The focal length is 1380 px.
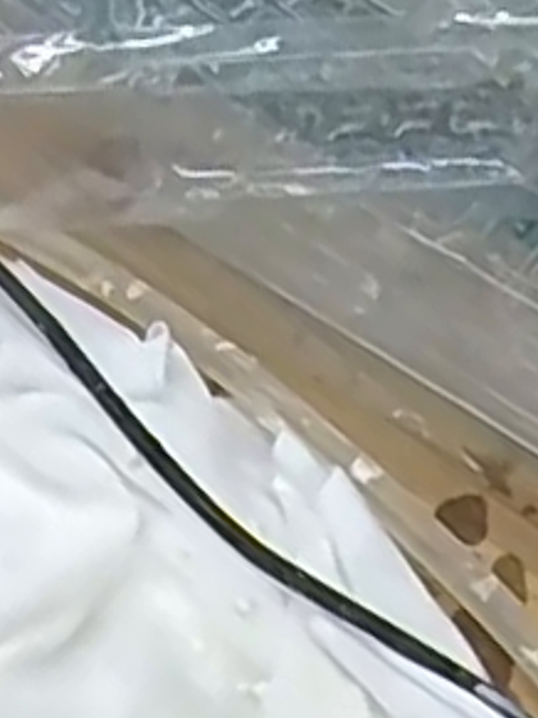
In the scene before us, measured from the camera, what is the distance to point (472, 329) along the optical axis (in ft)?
0.714

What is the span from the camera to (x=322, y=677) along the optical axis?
17.9cm

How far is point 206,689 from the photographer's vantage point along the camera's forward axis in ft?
0.607

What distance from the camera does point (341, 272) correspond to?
0.741ft

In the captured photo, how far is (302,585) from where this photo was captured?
7.14 inches

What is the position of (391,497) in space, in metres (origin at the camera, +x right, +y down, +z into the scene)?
(0.018, 0.020, 0.202)

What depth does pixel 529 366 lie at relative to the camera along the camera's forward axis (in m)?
0.213

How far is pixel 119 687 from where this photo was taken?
18.3 centimetres

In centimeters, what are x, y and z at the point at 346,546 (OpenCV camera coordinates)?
(1.1, 2.6, 19.2)

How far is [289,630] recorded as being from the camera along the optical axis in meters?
0.181

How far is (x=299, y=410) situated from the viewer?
0.690 ft
